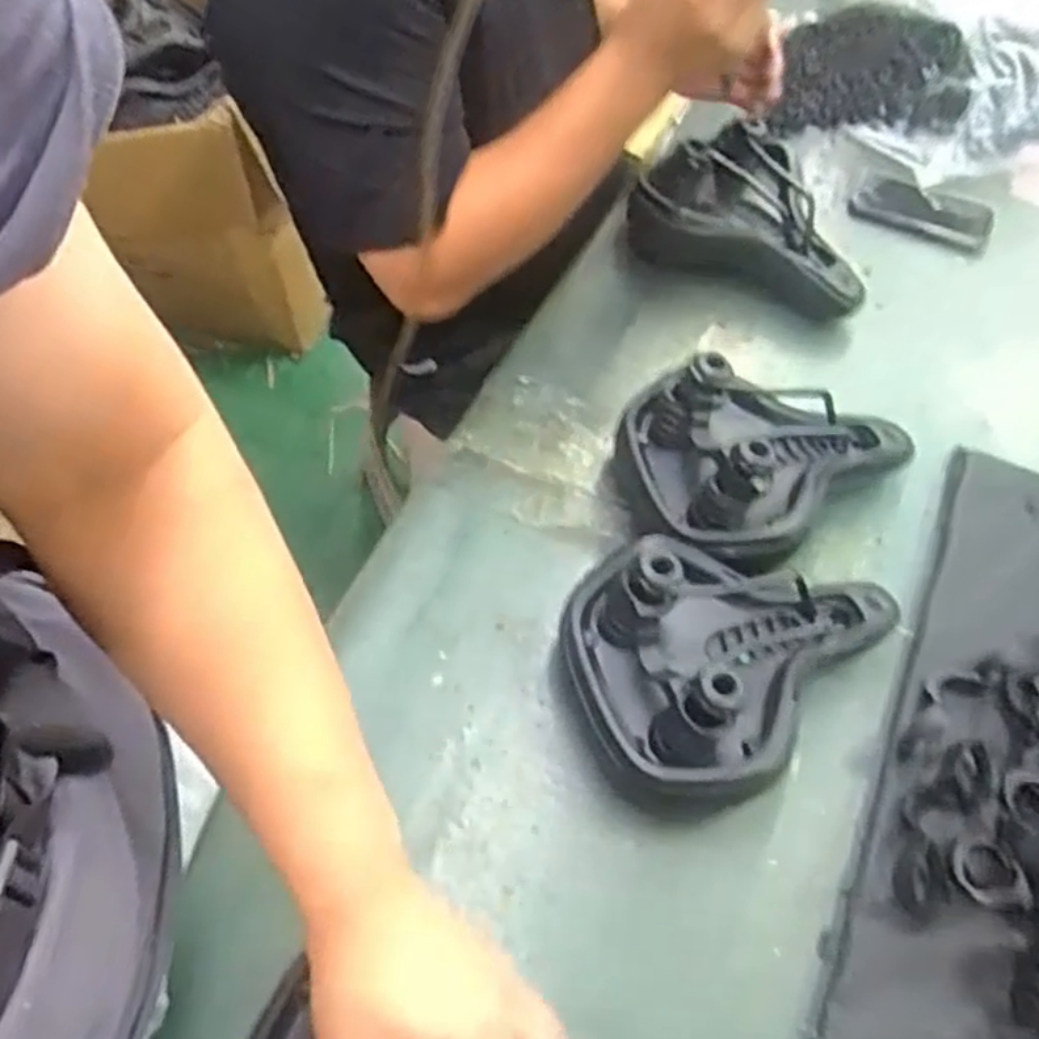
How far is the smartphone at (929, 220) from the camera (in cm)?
101.4
